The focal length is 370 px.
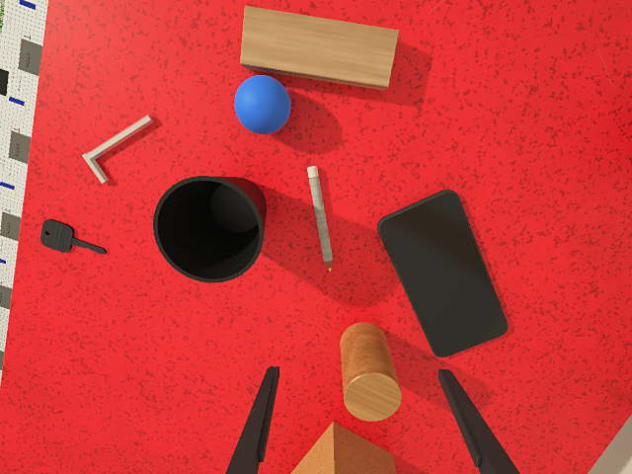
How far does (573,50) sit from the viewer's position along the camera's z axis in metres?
0.284

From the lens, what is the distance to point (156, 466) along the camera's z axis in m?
0.413

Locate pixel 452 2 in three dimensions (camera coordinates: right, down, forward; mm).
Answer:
(104, -178, 277)

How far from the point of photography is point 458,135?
0.304 m

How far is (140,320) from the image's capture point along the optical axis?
361mm

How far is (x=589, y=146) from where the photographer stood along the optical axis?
303mm

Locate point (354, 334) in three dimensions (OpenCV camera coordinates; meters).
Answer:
(0.035, 0.090, 0.339)

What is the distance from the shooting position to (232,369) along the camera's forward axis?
37.4 centimetres

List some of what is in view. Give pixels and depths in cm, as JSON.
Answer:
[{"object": "ball", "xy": [262, 105], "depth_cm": 26.1}, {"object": "block", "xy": [317, 48], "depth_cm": 26.6}, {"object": "hex key", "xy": [114, 143], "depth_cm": 30.7}, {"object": "pen", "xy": [320, 215], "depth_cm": 31.7}, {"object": "cylinder", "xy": [368, 373], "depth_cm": 28.0}, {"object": "phone", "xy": [443, 273], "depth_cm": 32.9}]

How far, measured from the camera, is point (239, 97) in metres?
0.265

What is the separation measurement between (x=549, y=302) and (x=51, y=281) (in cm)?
47.4

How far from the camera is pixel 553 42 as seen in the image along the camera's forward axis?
28.3 centimetres

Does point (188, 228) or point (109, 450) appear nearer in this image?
point (188, 228)

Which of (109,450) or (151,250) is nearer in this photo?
(151,250)

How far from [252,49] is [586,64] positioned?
0.259 m

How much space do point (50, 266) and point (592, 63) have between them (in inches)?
19.65

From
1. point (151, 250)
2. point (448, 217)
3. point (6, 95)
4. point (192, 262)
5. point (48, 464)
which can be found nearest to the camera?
point (192, 262)

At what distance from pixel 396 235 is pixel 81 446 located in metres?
0.417
